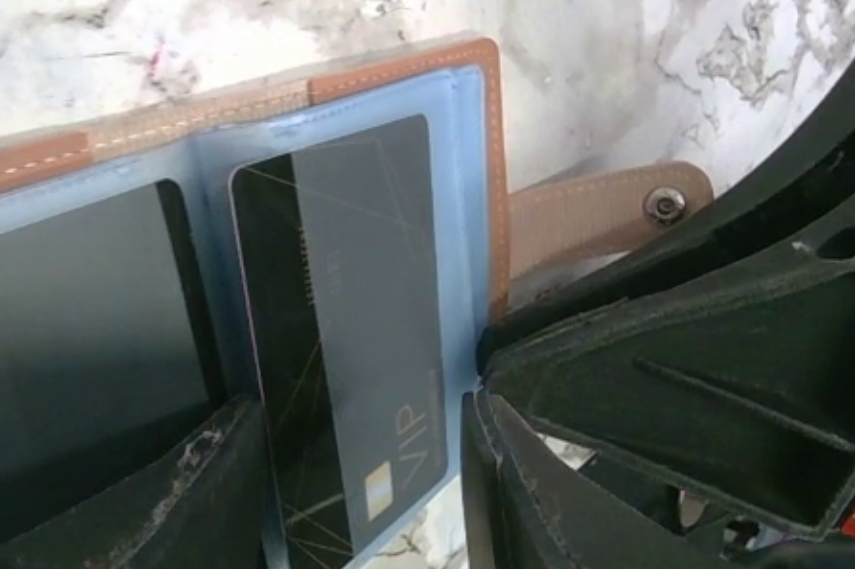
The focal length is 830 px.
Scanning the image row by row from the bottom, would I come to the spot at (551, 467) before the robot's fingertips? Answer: Yes.
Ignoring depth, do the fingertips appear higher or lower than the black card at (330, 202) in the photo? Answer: In the photo, the fingertips appear lower than the black card at (330, 202).
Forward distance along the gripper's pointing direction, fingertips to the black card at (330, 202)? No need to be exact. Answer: Around 3 centimetres forward.
